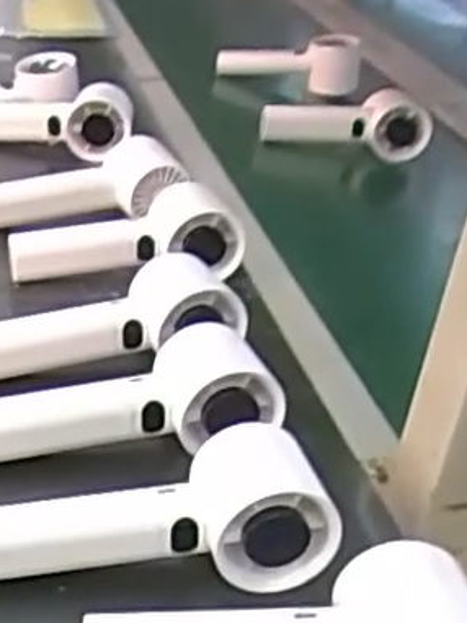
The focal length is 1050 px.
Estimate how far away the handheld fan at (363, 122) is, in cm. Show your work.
Opposite edges: (263, 107), (431, 136)
Real size ~ 16.5 cm
Size in pixels = sqrt((431 - 263)**2 + (136 - 107)**2) = 170 px
Distance = focal length * real size / size in pixels = 1050 * 16.5 / 170 = 101.9 cm
